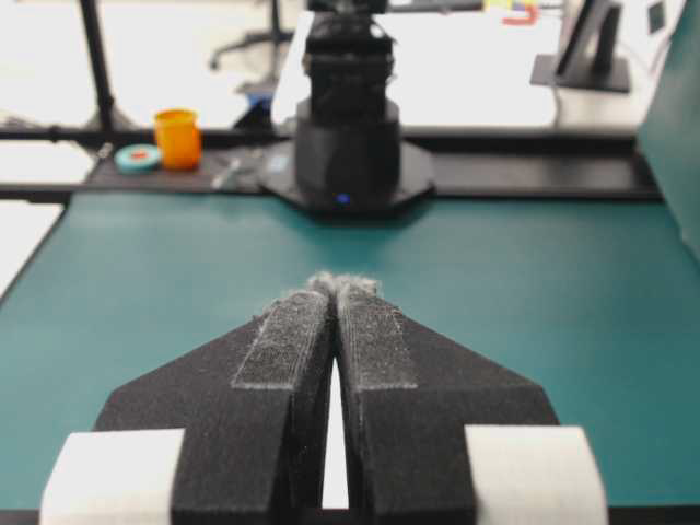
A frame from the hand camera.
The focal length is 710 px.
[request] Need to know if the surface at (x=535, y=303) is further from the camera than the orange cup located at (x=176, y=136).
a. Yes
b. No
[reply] b. No
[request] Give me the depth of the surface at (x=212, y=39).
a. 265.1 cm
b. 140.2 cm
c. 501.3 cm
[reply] b. 140.2 cm
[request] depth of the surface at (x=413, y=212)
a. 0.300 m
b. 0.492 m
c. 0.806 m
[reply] c. 0.806 m
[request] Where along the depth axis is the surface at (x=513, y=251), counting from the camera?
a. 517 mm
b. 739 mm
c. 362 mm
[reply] b. 739 mm
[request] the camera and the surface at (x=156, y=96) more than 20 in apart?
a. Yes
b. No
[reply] a. Yes
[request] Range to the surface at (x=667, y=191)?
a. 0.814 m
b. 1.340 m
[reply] a. 0.814 m
